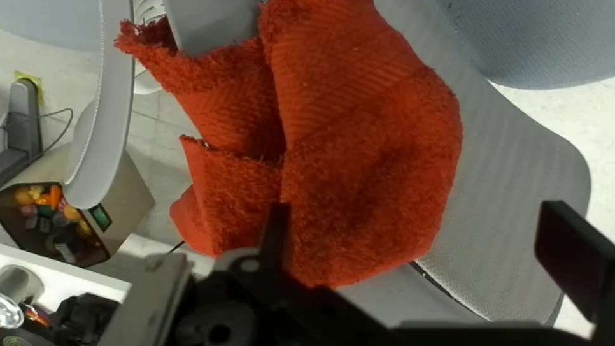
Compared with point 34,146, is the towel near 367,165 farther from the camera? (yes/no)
no
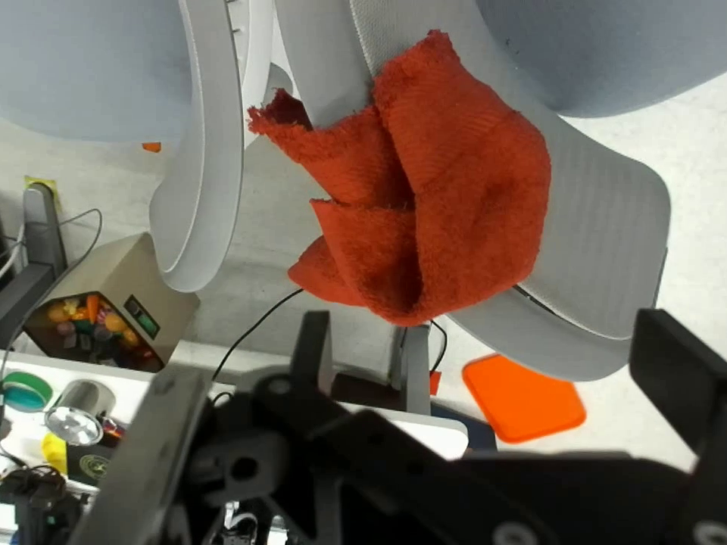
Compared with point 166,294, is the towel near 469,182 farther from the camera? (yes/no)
no
